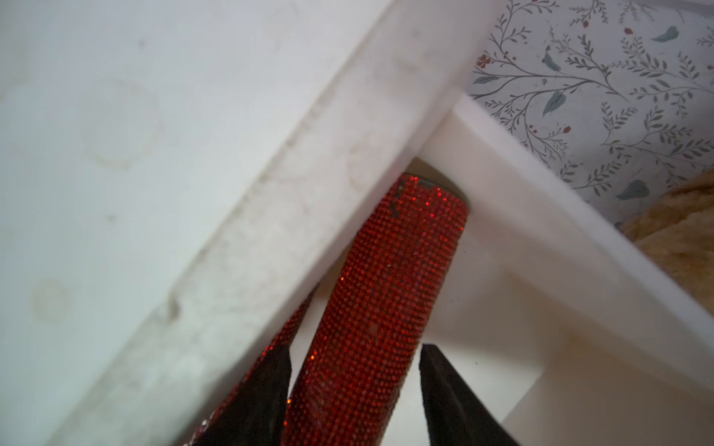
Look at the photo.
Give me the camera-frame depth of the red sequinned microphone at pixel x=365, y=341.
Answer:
It's roughly 7.9 cm from the lens.
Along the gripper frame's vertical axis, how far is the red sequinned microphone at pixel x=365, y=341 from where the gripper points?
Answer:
2.0 cm up.
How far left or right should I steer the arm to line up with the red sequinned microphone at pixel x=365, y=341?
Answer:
Looks like 0.3 cm to the right.
